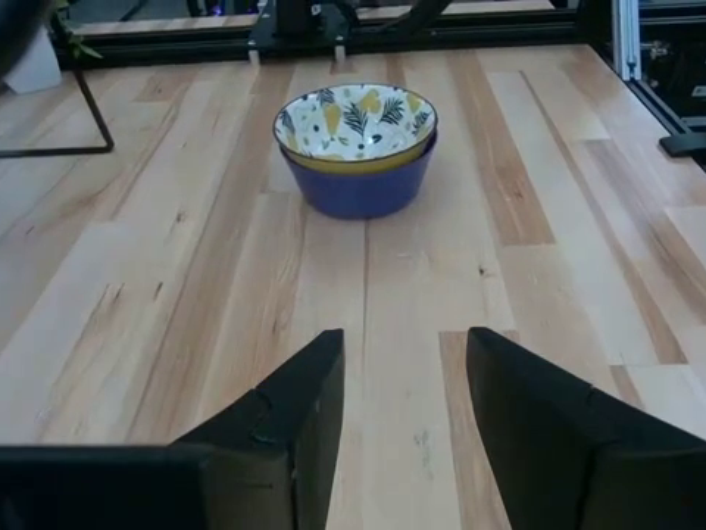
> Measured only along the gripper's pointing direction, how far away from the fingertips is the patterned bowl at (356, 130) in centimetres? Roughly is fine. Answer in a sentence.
The forward offset of the patterned bowl at (356, 130) from the gripper's fingertips along the gripper's pointing direction is 32 centimetres.
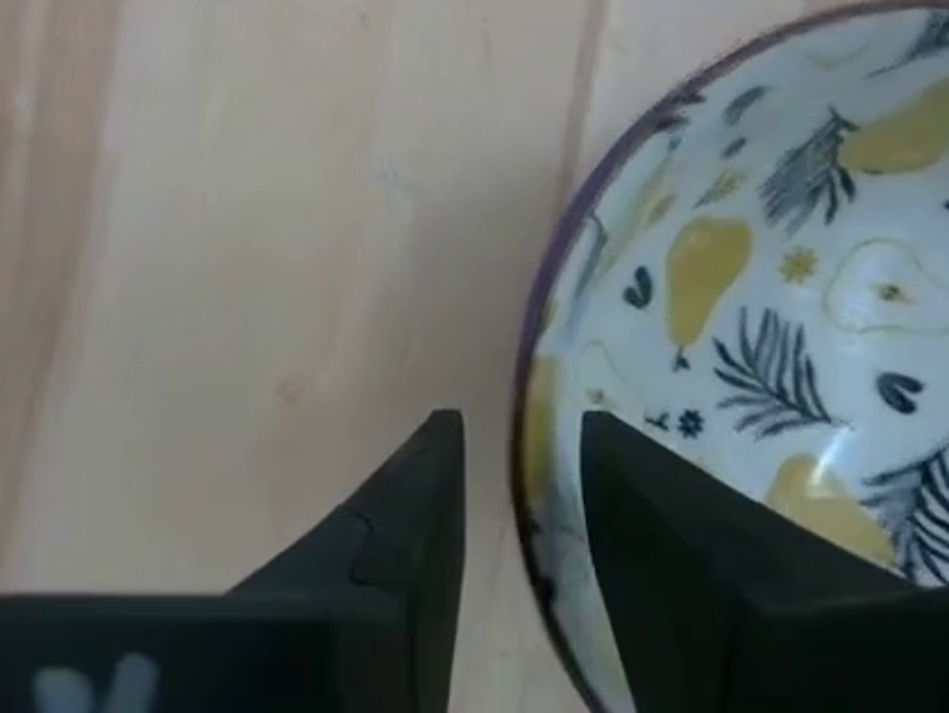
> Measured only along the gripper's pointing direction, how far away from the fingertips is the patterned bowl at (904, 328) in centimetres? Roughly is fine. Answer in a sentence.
The forward offset of the patterned bowl at (904, 328) from the gripper's fingertips along the gripper's pointing direction is 3 centimetres.
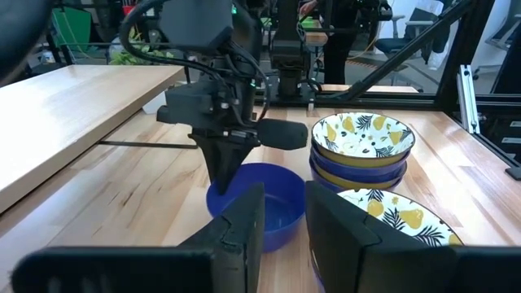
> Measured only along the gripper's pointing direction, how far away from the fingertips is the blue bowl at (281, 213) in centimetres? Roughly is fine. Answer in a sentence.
The forward offset of the blue bowl at (281, 213) from the gripper's fingertips along the gripper's pointing direction is 18 centimetres.
